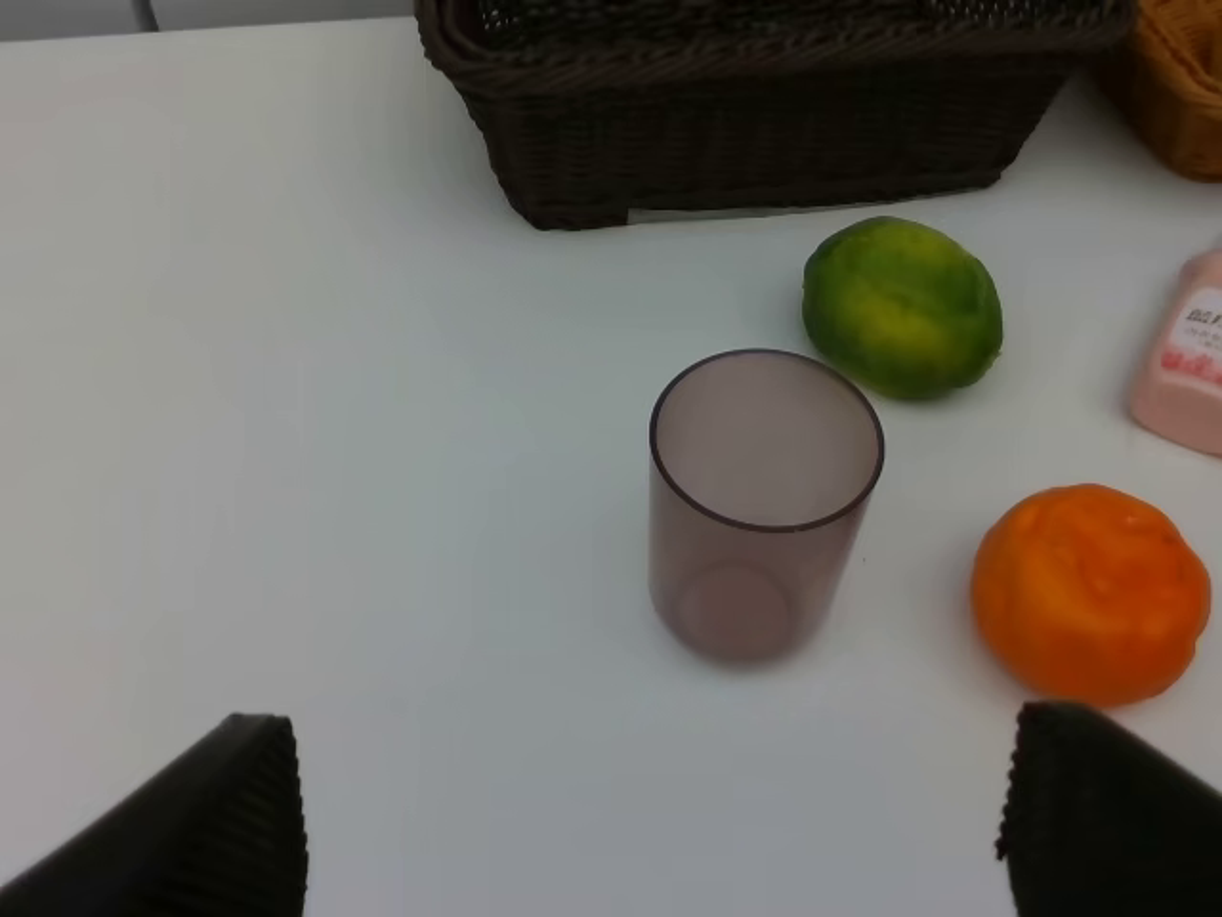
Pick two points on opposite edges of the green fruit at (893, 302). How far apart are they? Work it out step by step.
Real size: about 7.9 cm
Edges: (816, 251), (988, 365)
Apparent size = sqrt((988 - 816)^2 + (365 - 251)^2) = 206 px
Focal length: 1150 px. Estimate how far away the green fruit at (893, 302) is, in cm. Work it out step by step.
Depth = focal length * real size / apparent size = 1150 * 7.9 / 206 = 44.1 cm
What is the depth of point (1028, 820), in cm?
11.7
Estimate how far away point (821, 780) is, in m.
0.366
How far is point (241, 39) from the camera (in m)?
0.600
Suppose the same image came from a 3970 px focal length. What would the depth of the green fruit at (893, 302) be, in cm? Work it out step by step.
Depth = focal length * real size / apparent size = 3970 * 7.9 / 206 = 152.2 cm
